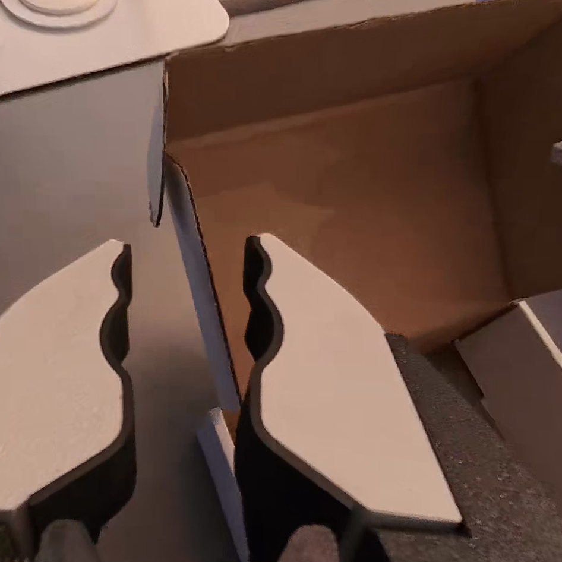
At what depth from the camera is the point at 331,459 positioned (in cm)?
7.2

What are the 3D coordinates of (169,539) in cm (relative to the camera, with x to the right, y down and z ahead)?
(-5.2, 11.3, 20.4)

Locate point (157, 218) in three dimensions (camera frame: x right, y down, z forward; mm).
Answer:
(-50, -24, 178)

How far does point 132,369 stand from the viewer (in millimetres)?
231

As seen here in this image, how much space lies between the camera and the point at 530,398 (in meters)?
0.250

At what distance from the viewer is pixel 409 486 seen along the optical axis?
7.1 centimetres

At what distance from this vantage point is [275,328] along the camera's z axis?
9.6cm

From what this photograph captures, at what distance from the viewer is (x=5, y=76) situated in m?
0.285

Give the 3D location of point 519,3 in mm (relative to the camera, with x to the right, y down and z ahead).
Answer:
(74, -90, 173)

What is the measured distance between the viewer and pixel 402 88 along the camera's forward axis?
199 millimetres

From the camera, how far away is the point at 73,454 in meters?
0.065

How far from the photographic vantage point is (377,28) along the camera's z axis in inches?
5.99
